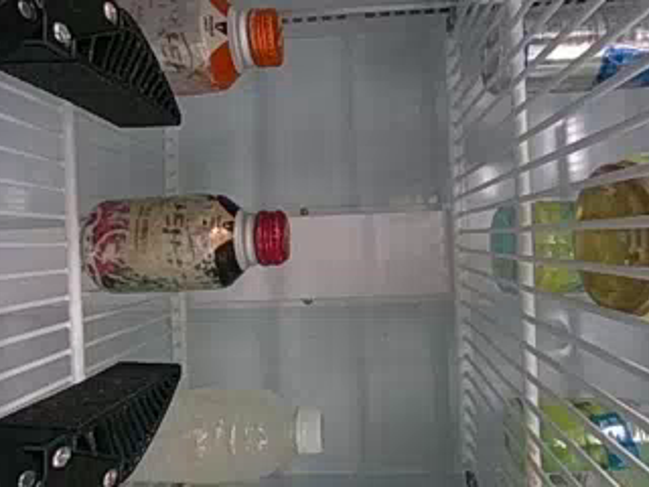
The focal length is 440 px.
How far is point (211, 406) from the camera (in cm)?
29.4
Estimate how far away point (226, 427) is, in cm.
28.5
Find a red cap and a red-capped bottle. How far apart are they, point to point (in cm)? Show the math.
Red cap: at (270, 220), depth ≈ 29.1 cm
Red-capped bottle: at (181, 242), depth ≈ 27.6 cm
Offset across the image ≈ 5.6 cm
Depth offset = 29.1 - 27.6 = 1.5 cm
Distance = √(offset across the image² + depth offset²) = √(5.6² + 1.5²) = 5.8 cm
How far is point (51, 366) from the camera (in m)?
0.272
